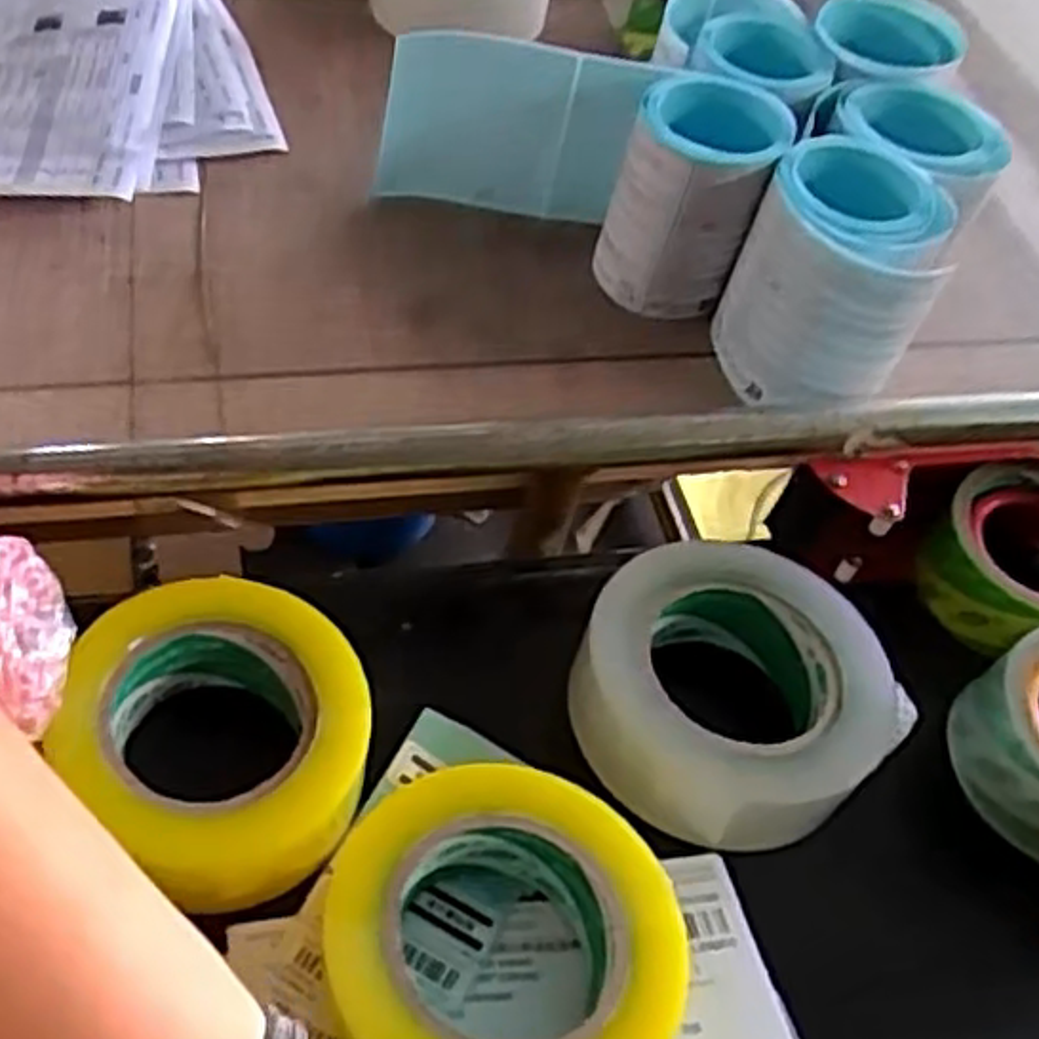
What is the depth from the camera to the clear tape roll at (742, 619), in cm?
47.5
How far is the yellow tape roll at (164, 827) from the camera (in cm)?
44.9
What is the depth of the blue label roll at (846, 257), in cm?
55.3
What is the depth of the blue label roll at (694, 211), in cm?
59.1
